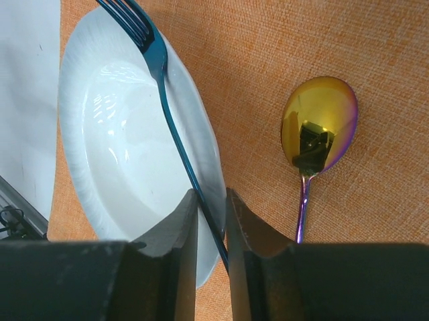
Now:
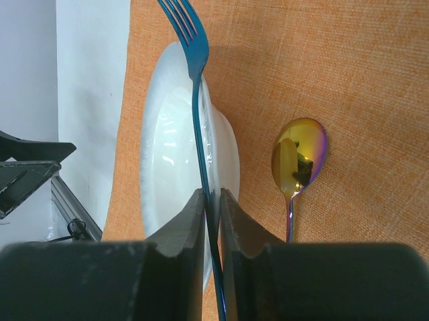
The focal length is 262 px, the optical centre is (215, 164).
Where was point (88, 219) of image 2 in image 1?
[26, 206]
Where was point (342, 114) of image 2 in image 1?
[381, 71]
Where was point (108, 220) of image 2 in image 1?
[55, 208]
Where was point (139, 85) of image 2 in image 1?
hidden
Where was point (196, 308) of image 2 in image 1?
on the gripper
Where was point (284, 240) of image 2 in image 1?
[291, 227]
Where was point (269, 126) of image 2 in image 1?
[275, 87]
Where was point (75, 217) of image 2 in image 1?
[8, 204]
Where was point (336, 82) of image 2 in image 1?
[376, 27]
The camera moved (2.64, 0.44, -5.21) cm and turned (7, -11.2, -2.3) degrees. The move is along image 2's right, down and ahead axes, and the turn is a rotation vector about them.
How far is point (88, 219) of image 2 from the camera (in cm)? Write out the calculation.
Same point in image 1: (26, 206)
Lens distortion: small
Without the rotation = (26, 206) rotated by (-7, 11.2, 2.3) degrees = (90, 227)
Parallax in y = 227 − 219 = 8 px, too small to triangulate
Depth ≈ 55.8 cm
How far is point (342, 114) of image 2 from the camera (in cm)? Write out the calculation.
Same point in image 1: (381, 71)
Lens distortion: small
Without the rotation = (381, 71) rotated by (-7, 11.2, 2.3) degrees = (459, 102)
Parallax in x = 459 − 342 = 117 px
Pixels from centre = 459 − 215 = 244 px
Depth = (focal length × move right − pixels from centre × move ahead) / parallax = (262 × 2.64 − 244 × (-5.21)) / 117 = (691.68 − (-1271.24)) / 117 = 1962.92 / 117 = 16.8 cm
